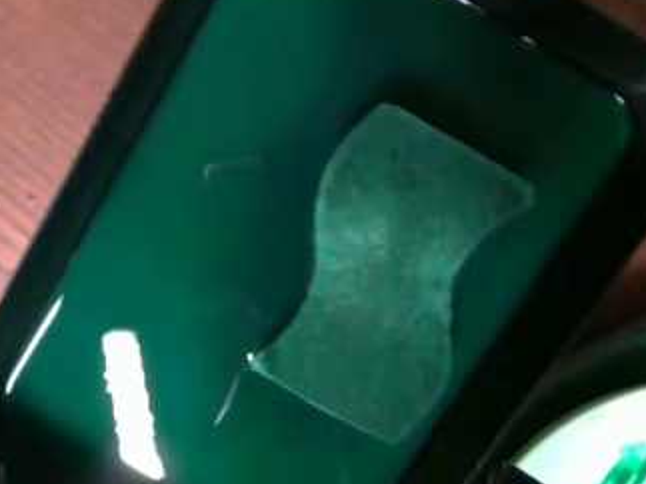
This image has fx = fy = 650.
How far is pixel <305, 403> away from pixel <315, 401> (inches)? 0.7 in.
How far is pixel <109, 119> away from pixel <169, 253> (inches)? 2.4 in.
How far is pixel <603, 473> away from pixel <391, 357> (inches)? 4.3 in.
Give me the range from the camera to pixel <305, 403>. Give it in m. 0.285 m.
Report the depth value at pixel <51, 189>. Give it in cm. 26.7 cm.
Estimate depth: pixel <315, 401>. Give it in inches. 10.6 in.
